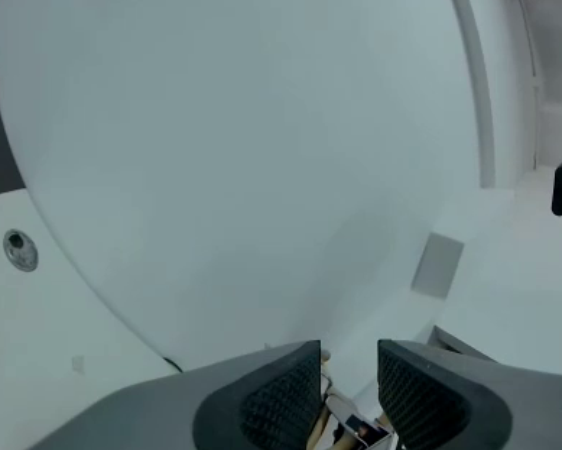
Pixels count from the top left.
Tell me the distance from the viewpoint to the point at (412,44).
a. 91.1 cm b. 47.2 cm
b
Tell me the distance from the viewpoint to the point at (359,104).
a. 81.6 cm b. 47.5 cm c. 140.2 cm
b
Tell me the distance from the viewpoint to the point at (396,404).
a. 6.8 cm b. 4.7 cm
a
